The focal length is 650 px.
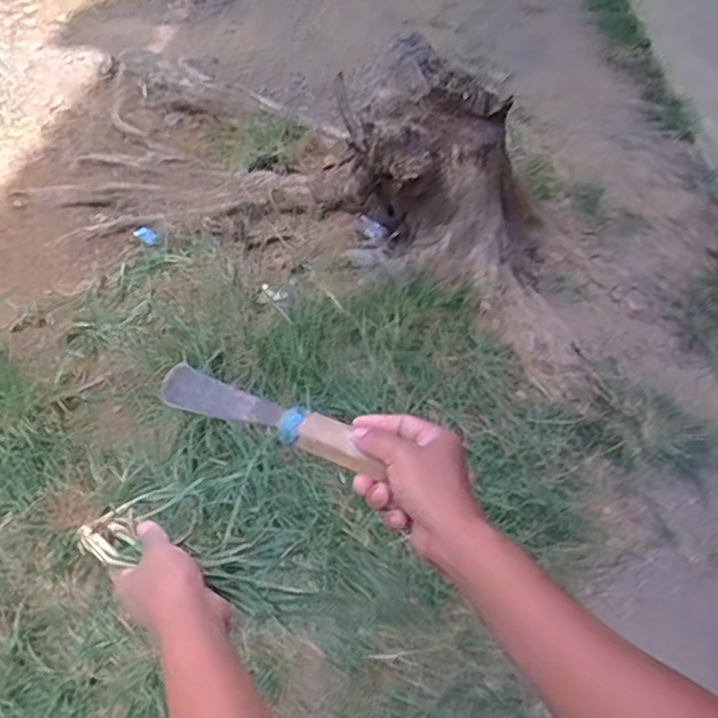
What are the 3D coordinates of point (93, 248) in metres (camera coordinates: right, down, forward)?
(-0.774, -0.323, 1.927)

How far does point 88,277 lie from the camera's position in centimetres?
184.2

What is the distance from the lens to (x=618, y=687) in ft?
1.162

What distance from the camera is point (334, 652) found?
1.259 metres

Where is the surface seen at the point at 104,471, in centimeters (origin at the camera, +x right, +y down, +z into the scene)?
(-55.4, 24.6, 143.8)

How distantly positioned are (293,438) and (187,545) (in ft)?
3.009

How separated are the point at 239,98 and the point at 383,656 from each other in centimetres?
199.3

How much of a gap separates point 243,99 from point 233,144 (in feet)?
0.746

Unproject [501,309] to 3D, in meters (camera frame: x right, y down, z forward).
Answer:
(0.433, -0.149, 1.968)

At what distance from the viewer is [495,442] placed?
1.650 m

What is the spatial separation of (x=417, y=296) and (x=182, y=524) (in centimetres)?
91.9

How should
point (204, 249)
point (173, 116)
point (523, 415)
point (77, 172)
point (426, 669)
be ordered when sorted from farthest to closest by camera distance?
point (173, 116) → point (77, 172) → point (204, 249) → point (523, 415) → point (426, 669)

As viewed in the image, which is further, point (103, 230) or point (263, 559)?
point (103, 230)

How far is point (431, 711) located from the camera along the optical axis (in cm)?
122.7

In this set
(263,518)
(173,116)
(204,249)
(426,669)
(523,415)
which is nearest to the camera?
(426,669)

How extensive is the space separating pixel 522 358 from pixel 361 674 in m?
0.988

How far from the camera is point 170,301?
1.784m

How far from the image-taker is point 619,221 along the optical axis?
2545mm

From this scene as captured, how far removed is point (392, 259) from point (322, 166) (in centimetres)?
48.5

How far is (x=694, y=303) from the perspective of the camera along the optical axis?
2.210m

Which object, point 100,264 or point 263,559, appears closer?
point 263,559

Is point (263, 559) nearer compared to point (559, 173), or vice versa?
point (263, 559)

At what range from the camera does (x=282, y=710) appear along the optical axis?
3.837 feet
